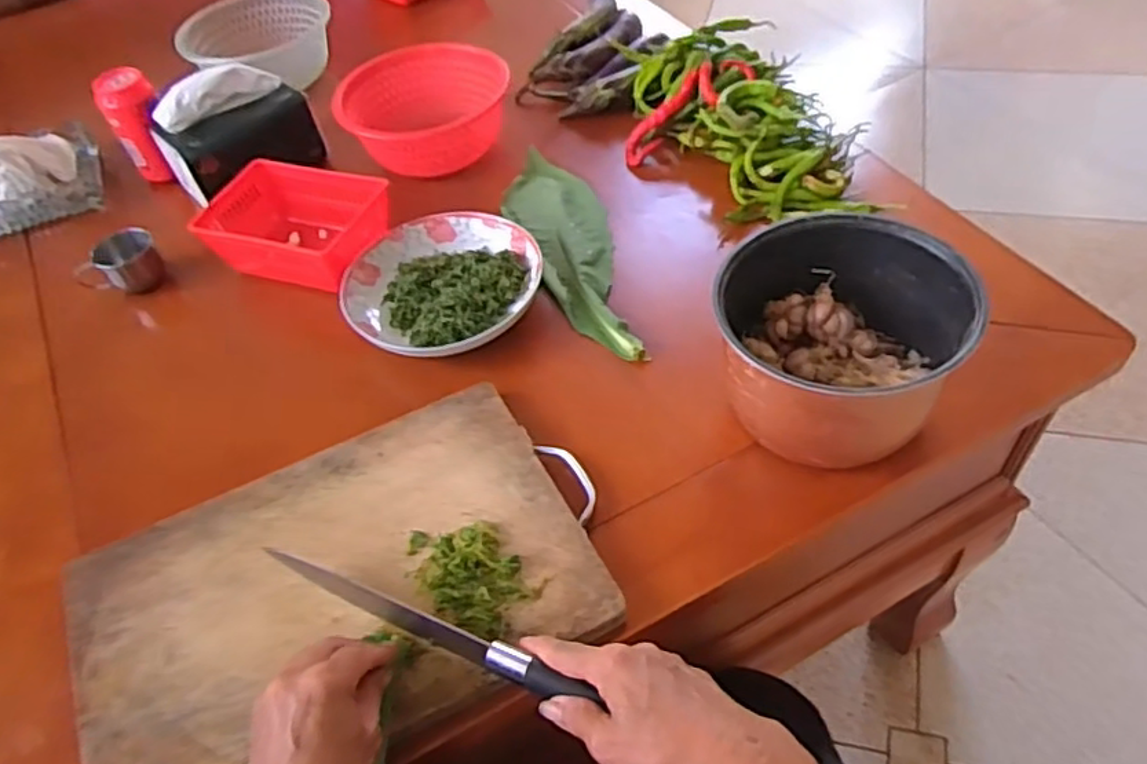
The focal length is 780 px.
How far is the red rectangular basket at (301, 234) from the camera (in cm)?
73.4
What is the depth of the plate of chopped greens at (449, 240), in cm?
67.7
